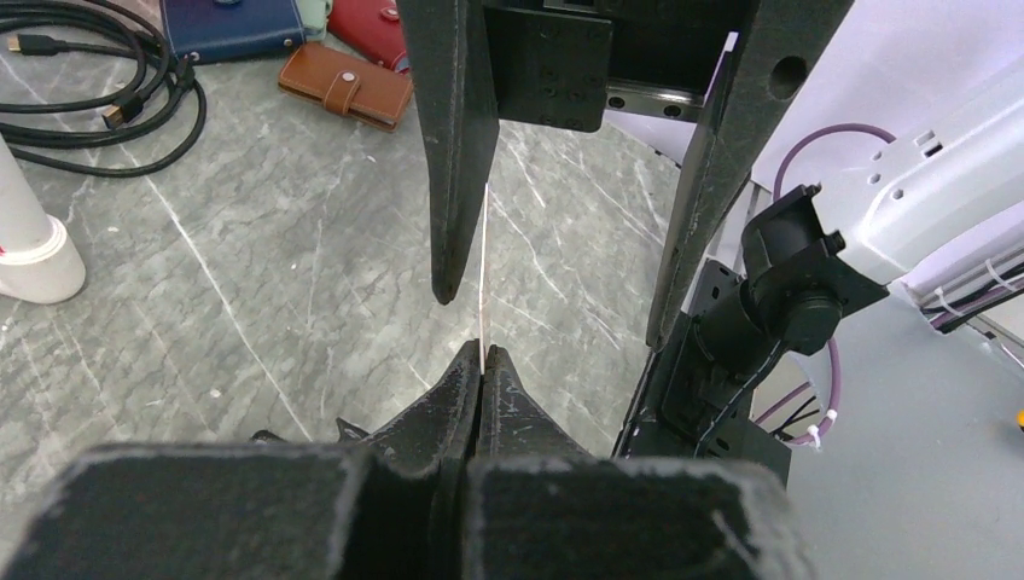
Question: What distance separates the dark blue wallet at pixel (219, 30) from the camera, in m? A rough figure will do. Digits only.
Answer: 0.42

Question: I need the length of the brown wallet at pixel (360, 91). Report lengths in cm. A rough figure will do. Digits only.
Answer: 10

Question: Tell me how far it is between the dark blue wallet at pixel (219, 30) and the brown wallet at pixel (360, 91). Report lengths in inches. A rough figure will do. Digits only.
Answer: 5

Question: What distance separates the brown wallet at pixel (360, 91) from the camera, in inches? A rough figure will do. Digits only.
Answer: 18

